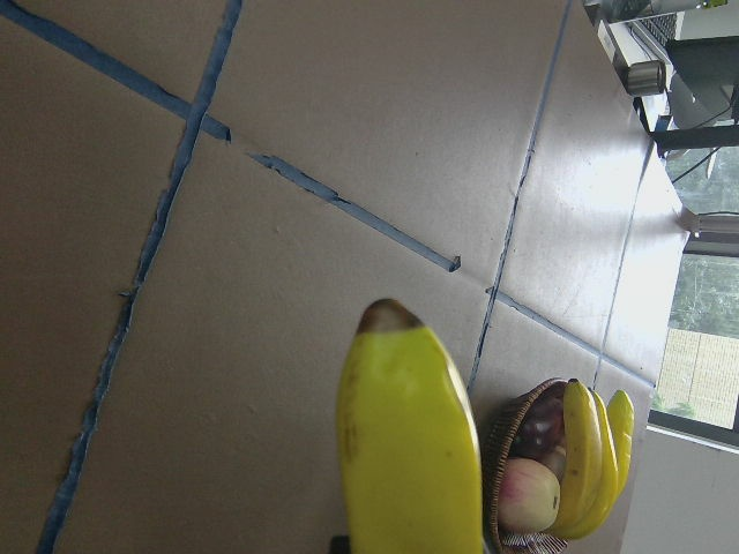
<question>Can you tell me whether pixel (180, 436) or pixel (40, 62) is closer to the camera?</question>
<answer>pixel (40, 62)</answer>
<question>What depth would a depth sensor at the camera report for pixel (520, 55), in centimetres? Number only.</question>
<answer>59.0</answer>
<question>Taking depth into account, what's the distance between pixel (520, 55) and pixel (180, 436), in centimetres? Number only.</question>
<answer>51.4</answer>
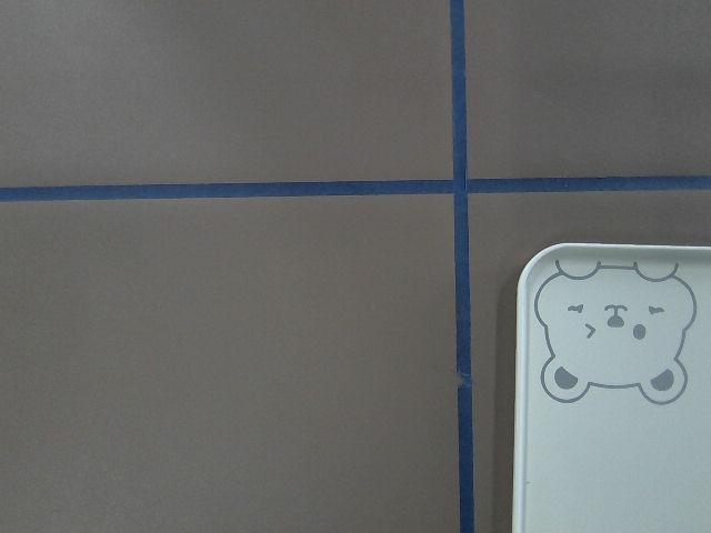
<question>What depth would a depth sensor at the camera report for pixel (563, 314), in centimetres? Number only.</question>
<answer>36.1</answer>
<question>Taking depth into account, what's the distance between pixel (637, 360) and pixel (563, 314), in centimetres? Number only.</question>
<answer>6.0</answer>
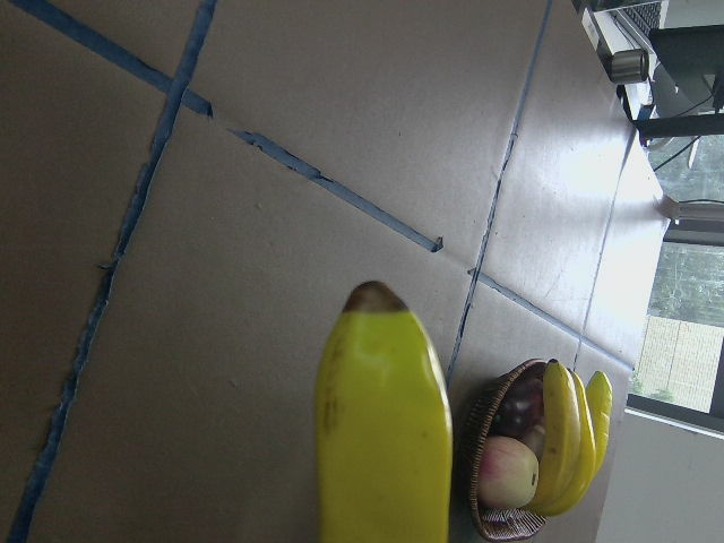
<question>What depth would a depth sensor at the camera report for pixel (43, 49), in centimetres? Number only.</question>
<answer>25.8</answer>
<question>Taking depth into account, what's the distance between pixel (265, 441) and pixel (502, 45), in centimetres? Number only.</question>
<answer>48.2</answer>
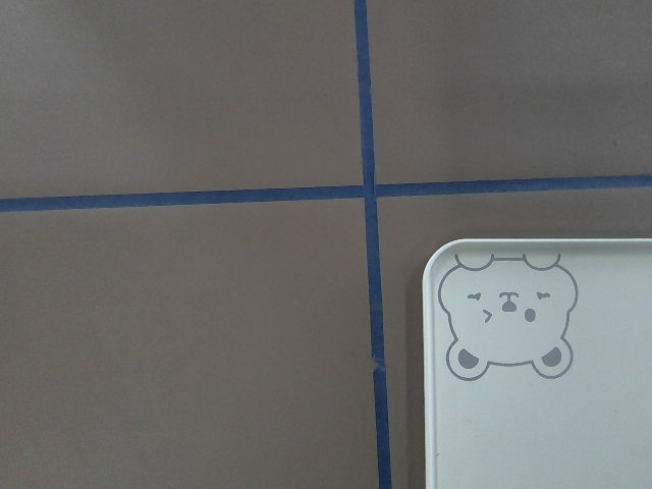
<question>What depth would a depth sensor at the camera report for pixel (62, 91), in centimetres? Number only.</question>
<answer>36.8</answer>
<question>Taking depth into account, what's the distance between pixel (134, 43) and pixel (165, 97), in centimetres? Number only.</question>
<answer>4.9</answer>
